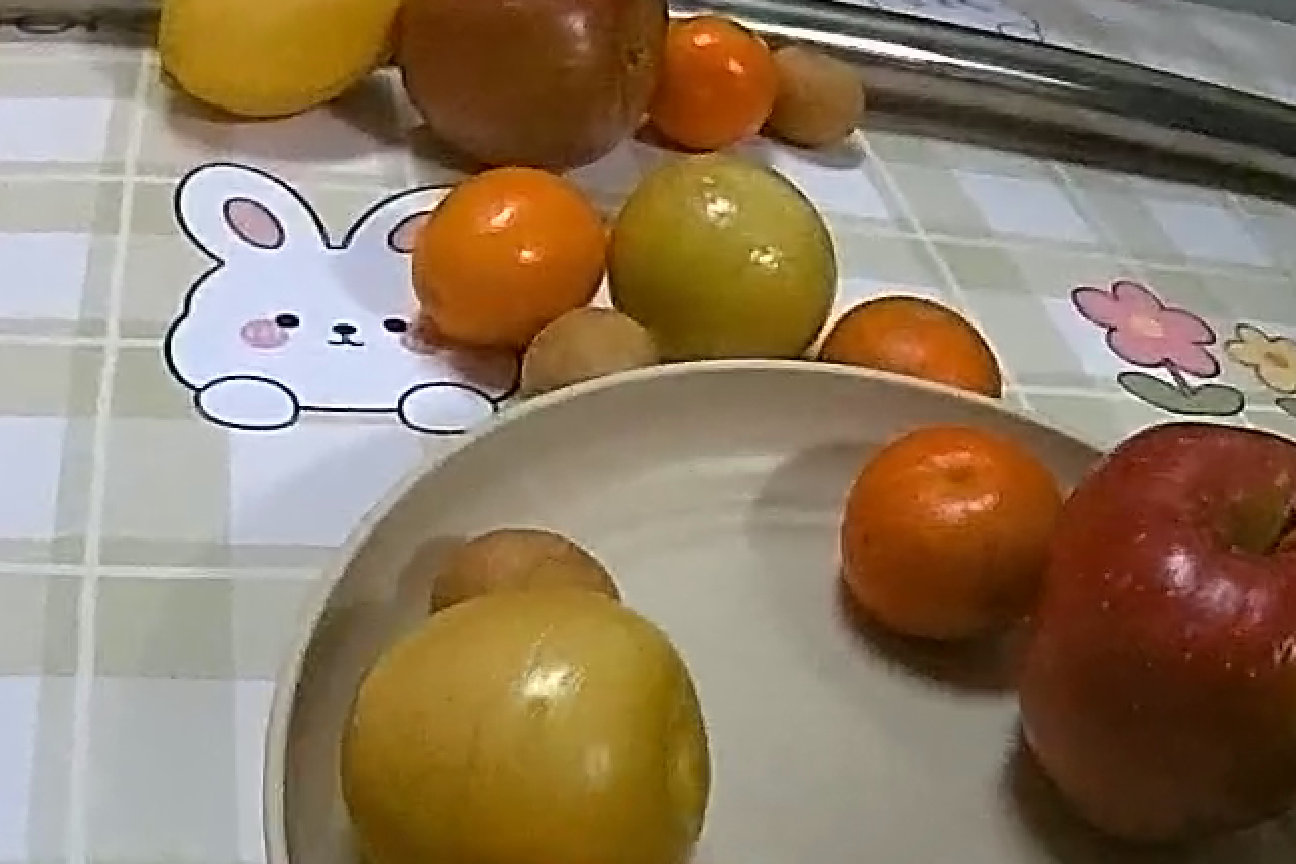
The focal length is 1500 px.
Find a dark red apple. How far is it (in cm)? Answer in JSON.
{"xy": [537, 39], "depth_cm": 31.4}
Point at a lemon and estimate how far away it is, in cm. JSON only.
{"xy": [286, 3], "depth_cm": 31.4}
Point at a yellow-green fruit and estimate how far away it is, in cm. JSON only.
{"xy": [527, 762], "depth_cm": 16.5}
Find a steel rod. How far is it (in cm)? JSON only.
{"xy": [1210, 129], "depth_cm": 42.3}
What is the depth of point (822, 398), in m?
0.264
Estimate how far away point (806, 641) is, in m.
0.246
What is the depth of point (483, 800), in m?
0.165
